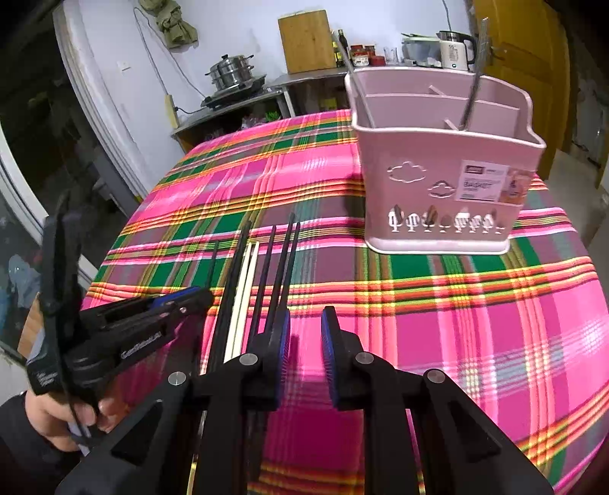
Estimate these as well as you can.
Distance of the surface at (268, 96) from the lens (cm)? approximately 97.9 centimetres
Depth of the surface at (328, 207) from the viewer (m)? approximately 0.251 metres
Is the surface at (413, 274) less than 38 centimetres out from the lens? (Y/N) Y
